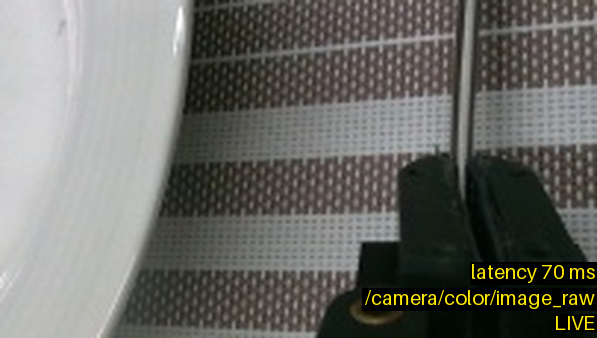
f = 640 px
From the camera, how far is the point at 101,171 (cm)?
11.3cm

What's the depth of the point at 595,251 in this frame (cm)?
10.4cm

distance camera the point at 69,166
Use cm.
12.2cm

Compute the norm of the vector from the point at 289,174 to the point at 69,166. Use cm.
4.0cm

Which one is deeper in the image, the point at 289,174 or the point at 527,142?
the point at 289,174

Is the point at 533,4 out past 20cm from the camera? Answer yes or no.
no

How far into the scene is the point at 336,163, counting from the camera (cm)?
12.9cm

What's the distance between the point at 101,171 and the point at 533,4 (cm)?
8.4cm

